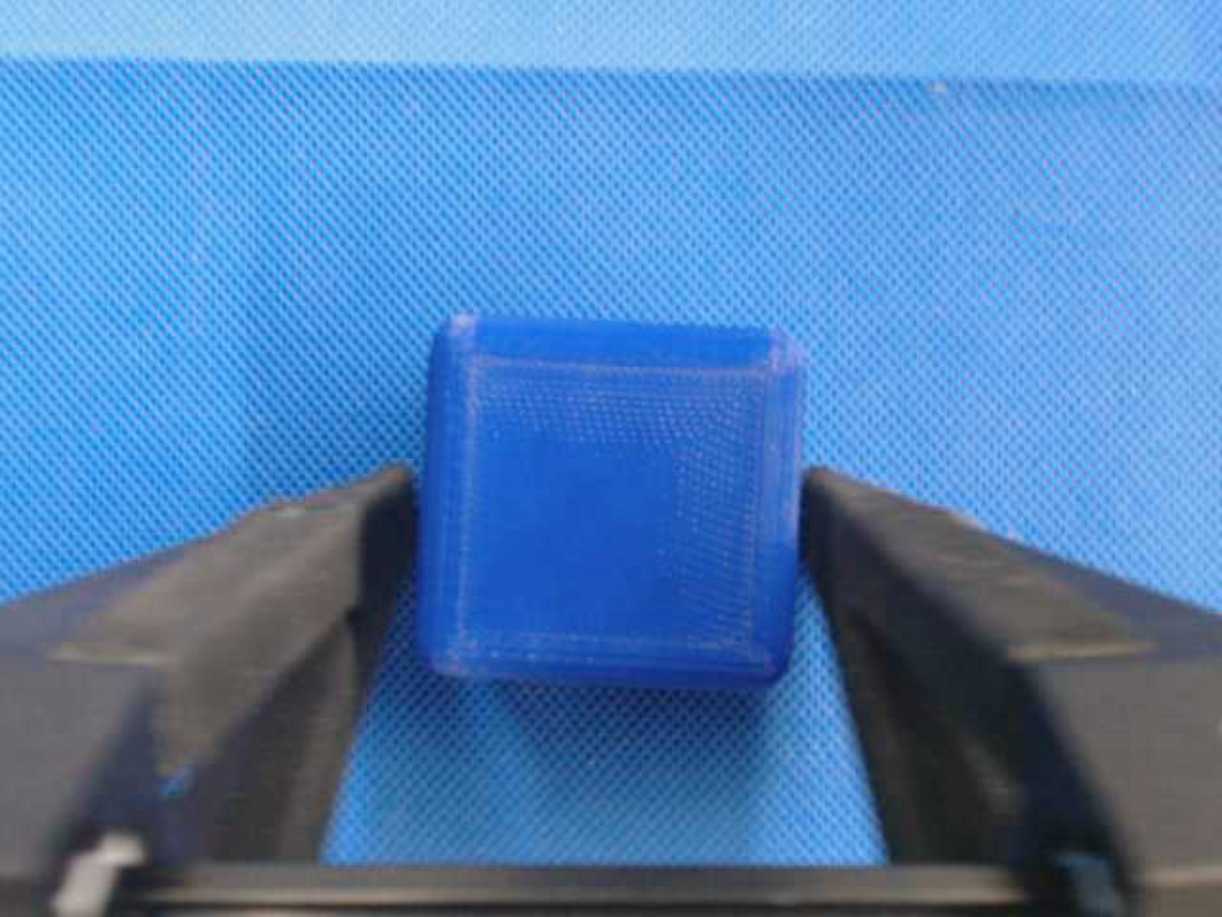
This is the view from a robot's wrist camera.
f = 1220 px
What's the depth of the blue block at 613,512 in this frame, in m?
0.137m
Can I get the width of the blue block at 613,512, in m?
0.043m
